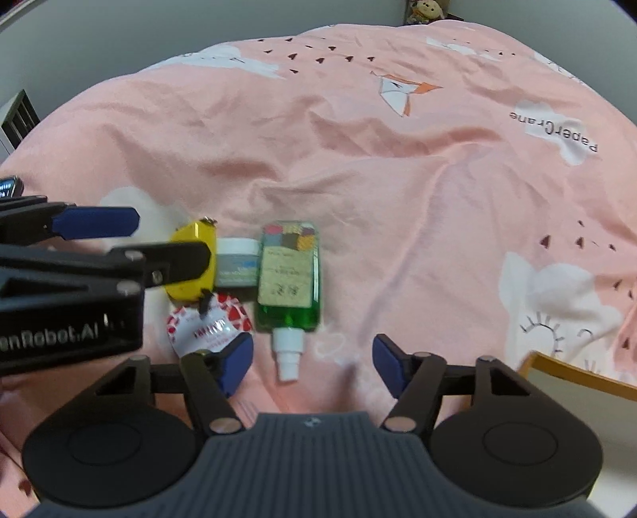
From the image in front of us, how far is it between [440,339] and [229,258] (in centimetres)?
16.3

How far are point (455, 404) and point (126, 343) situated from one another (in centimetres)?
19.2

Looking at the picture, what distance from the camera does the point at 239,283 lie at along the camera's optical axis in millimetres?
206

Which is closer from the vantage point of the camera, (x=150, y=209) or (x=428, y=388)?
(x=428, y=388)

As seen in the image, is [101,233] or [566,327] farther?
[566,327]

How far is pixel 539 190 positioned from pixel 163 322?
0.371 m

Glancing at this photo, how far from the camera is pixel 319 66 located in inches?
13.55

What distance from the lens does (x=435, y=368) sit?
0.087m

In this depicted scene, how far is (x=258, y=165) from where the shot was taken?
0.241 metres

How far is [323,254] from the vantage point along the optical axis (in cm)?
23.3

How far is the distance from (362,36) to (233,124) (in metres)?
0.442

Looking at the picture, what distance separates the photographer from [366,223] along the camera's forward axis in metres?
0.243

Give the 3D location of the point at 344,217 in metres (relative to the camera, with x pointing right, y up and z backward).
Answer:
(0.025, 0.042, -0.242)

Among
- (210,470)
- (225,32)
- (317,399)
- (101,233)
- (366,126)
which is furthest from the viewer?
(225,32)

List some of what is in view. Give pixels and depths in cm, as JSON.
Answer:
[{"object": "pink bedspread", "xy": [398, 191], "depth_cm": 25.5}]

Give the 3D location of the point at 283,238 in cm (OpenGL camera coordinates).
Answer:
(-2.3, 2.3, -22.0)

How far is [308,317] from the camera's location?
0.207m

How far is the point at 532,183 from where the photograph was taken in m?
0.244
